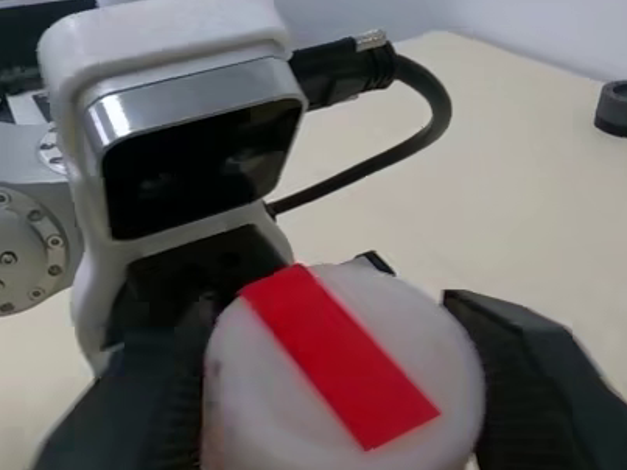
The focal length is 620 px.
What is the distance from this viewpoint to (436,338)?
0.089m

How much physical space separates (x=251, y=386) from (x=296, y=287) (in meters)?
0.018

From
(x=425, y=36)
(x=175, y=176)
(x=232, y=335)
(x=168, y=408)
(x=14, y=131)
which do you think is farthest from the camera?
(x=425, y=36)

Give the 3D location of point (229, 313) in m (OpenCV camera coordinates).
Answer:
(-0.013, 0.012, 0.094)

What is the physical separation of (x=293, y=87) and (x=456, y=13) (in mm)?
846

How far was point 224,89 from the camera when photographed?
0.380 ft

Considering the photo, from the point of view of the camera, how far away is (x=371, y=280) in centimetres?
9.7

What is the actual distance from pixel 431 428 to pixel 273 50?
78mm

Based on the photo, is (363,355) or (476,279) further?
(476,279)

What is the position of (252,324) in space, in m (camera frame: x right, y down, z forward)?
(-0.009, 0.013, 0.090)

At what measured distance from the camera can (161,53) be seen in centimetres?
11.5

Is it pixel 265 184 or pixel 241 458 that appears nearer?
pixel 241 458

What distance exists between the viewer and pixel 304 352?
8.6 cm

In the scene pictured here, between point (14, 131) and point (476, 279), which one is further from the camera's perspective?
point (476, 279)

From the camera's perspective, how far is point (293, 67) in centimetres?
12.9

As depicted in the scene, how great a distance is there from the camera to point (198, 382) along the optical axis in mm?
85

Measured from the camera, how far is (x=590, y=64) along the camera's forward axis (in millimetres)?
750

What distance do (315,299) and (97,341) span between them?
0.306 feet

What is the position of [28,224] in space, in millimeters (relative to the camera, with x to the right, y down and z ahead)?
(-96, -3, 200)

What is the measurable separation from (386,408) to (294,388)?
0.012 m

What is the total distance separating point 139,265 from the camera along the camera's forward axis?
15.3 cm

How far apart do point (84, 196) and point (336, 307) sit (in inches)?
2.83

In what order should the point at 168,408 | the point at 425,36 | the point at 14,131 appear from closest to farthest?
1. the point at 168,408
2. the point at 14,131
3. the point at 425,36
